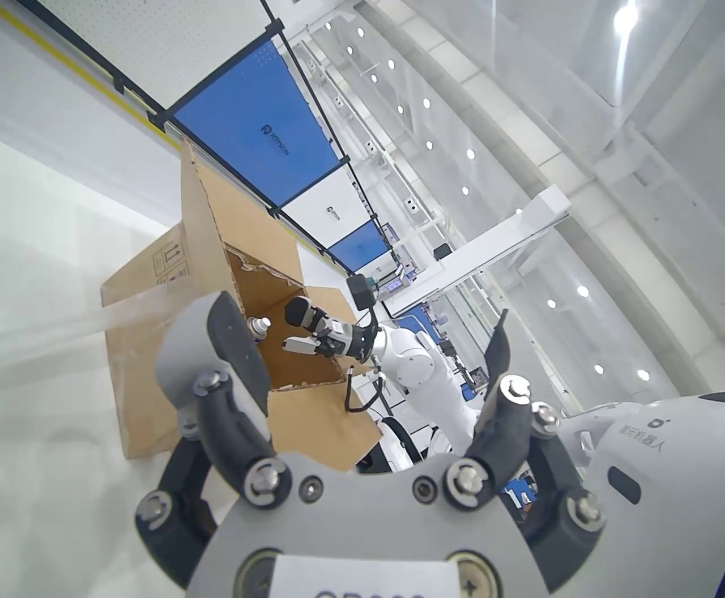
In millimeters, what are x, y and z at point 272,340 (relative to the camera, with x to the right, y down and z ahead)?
(-202, 86, 563)

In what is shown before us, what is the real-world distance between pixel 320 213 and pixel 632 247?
453.8 centimetres

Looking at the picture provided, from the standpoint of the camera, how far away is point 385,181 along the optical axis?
6.268 metres

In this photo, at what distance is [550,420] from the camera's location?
3.05 inches

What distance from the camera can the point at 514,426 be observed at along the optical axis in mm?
72

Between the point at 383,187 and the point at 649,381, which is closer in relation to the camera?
the point at 649,381

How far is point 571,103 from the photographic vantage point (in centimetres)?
361.5

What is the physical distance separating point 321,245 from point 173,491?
393.6cm

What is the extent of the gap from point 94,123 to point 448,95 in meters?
5.741

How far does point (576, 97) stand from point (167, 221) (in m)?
5.085

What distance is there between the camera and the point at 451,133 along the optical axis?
5555mm

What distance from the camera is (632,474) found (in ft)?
0.913

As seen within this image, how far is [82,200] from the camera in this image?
39.0 cm

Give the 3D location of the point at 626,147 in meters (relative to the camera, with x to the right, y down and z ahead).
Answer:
(3.388, -1.995, 3.269)

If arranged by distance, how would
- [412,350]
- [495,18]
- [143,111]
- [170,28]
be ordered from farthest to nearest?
[495,18] → [143,111] → [170,28] → [412,350]

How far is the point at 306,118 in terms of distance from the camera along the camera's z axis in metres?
2.344

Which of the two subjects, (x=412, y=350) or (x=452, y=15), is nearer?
(x=412, y=350)

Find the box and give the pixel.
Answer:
[163, 318]
